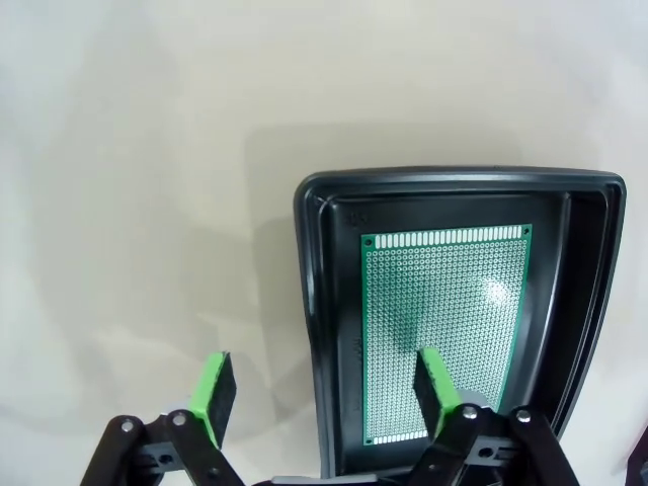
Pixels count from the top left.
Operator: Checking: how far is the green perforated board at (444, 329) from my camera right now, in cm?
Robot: 16.1
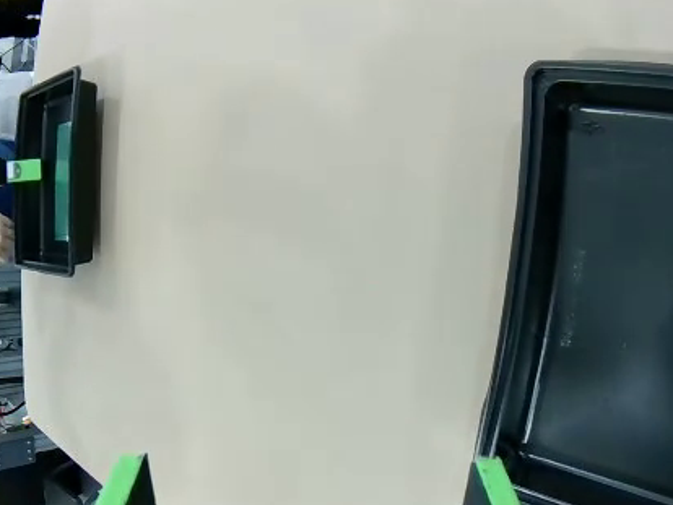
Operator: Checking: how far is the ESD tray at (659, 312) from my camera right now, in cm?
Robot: 22.1
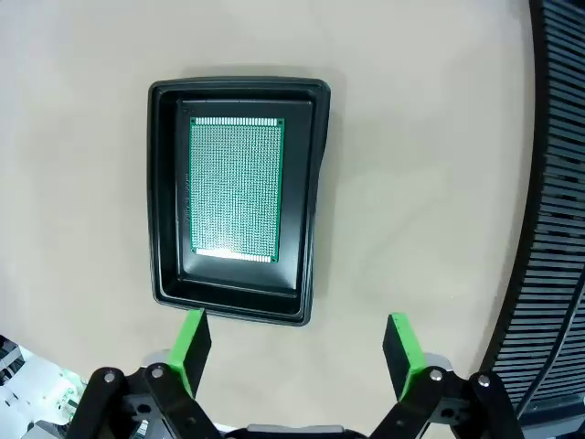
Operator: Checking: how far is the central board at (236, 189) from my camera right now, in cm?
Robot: 26.5
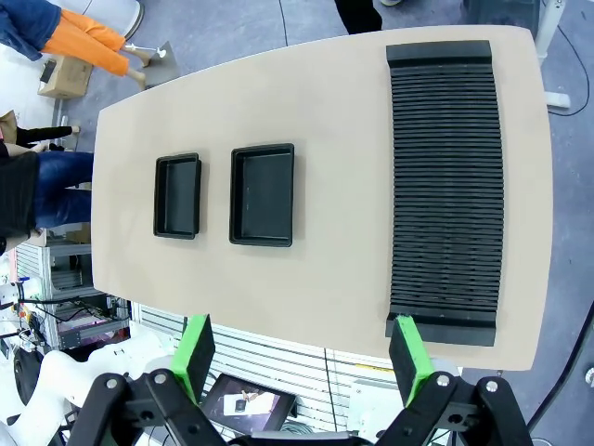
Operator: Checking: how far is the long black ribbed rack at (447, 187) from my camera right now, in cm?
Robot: 47.9
